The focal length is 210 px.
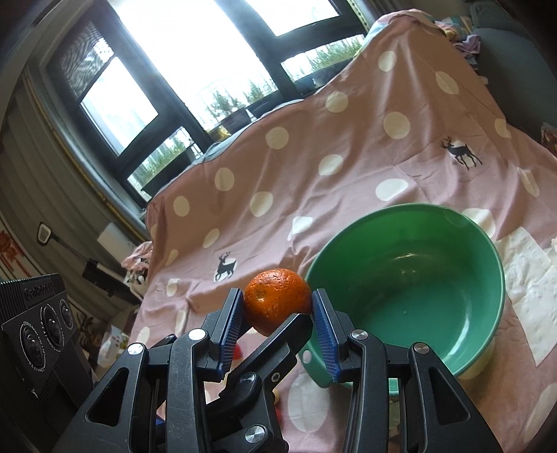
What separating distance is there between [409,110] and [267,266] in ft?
1.534

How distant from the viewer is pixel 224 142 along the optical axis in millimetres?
674

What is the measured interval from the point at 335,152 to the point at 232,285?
1.268 ft

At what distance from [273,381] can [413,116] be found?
0.540 metres

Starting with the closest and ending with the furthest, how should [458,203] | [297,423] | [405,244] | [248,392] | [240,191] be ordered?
[248,392] < [297,423] < [405,244] < [458,203] < [240,191]

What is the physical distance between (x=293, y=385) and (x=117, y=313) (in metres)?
2.333

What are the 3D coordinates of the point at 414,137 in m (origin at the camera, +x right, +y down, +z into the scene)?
(0.306, -0.227, 0.367)

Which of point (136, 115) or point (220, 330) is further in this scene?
point (136, 115)

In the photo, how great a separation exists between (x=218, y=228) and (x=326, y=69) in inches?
45.16

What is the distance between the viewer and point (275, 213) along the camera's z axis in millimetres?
503

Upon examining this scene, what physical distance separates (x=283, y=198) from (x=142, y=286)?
66.0 cm

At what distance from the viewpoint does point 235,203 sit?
60.8cm

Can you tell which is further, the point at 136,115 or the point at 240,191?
the point at 136,115

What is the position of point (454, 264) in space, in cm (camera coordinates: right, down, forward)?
(19.8, 2.8, 17.9)

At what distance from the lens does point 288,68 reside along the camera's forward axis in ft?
3.055

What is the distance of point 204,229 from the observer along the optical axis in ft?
2.156

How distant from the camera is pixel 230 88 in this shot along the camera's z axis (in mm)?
1033

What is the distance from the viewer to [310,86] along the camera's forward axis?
1029mm

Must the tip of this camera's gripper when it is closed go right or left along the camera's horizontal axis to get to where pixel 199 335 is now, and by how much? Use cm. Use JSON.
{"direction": "left", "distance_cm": 3.2}

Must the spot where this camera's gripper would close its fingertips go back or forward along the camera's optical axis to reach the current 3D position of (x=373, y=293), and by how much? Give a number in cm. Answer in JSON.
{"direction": "forward", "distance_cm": 10.8}

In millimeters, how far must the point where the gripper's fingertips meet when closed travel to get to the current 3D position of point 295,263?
205

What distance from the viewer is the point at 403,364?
6.1 centimetres

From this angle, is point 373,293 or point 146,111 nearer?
point 373,293

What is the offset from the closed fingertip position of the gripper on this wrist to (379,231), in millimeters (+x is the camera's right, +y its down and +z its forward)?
(119, -46, 104)

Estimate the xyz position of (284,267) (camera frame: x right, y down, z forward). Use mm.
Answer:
(11, 45, 341)

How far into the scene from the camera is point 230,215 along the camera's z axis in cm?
60.8

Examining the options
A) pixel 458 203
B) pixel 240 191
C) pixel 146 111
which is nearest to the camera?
pixel 458 203
